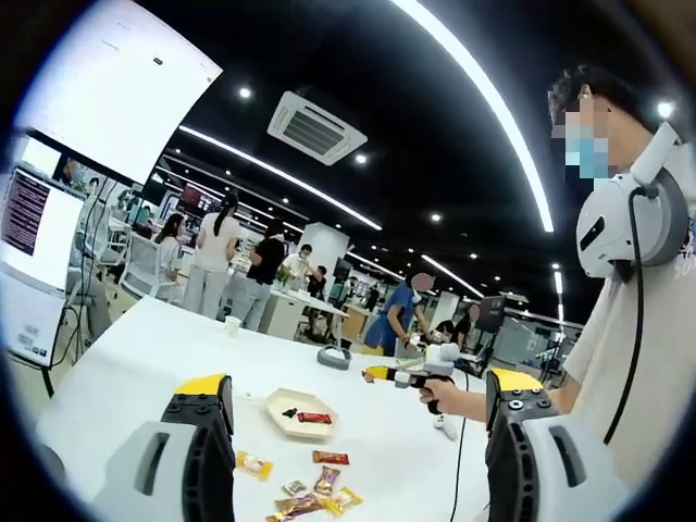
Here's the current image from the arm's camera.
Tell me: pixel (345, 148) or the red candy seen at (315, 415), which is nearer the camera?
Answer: The red candy seen at (315, 415) is the nearer one.
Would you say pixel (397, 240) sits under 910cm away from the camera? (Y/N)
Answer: Y
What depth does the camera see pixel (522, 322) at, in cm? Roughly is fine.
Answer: Looks like 468cm.
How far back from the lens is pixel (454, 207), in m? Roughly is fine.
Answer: About 3.14m.
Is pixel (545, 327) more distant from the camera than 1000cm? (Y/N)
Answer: N
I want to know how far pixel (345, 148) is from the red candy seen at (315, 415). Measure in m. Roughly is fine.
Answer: About 2.41m apart.
